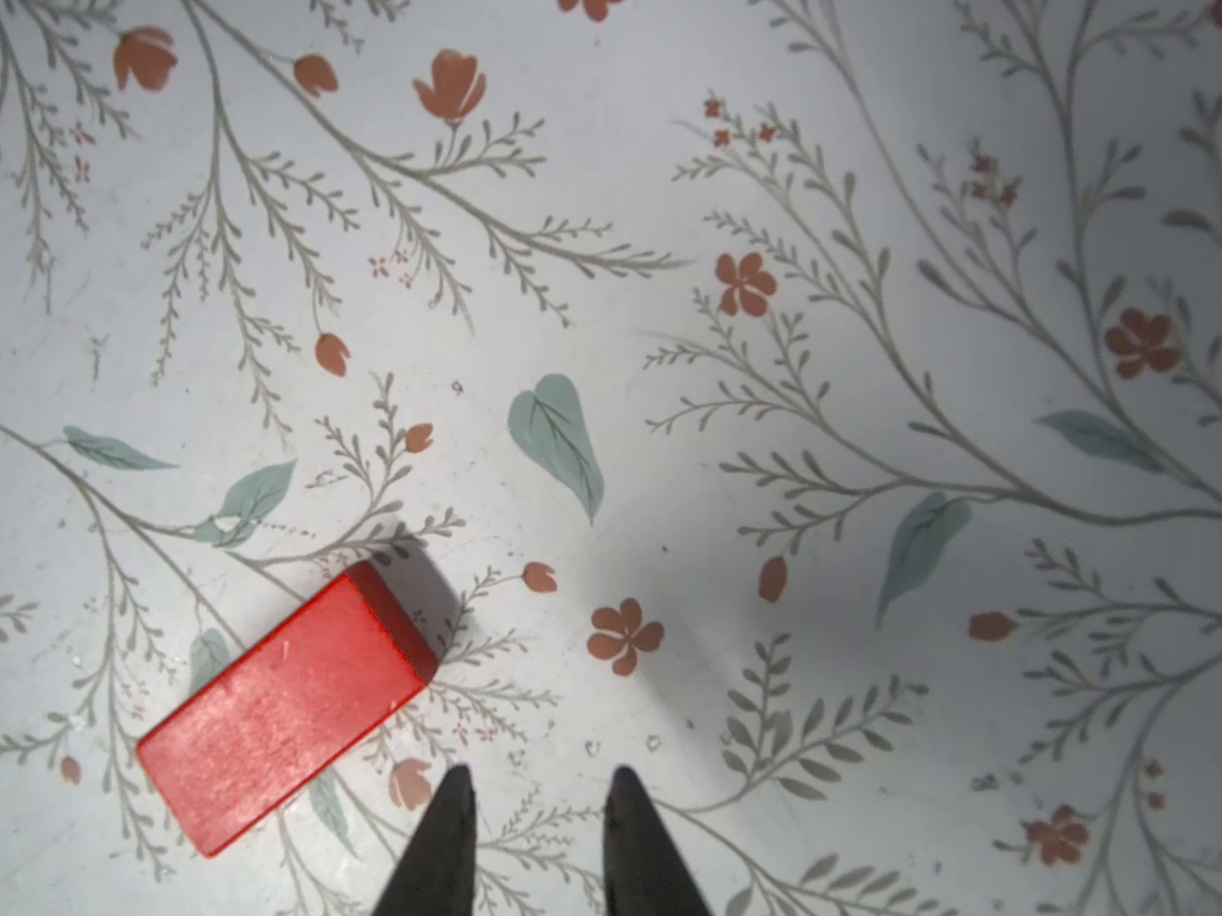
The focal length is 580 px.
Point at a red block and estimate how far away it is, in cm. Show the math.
Position in the image: (343, 661)
Opposite edges: (243, 656), (330, 763)
Size in the image = √((330 - 243)² + (763 - 656)²) = 138 px
Real size ≈ 2.8 cm
Distance = focal length × real size / size in the image = 580 × 2.8 / 138 = 11.8 cm
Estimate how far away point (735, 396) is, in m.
0.13
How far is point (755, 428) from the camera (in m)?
0.13
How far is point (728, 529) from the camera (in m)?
0.13
